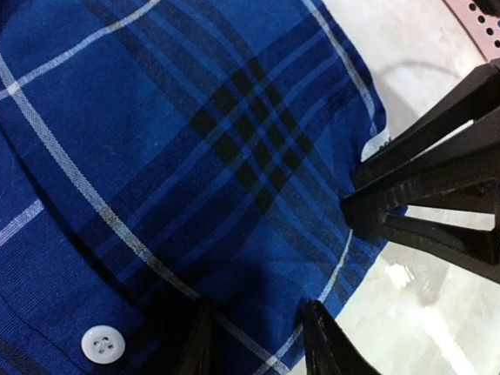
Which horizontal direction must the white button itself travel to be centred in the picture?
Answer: Right
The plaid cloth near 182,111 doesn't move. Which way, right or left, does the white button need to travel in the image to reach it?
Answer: Right
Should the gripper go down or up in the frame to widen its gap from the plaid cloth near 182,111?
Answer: Down
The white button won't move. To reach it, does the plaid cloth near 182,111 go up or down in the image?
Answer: Down
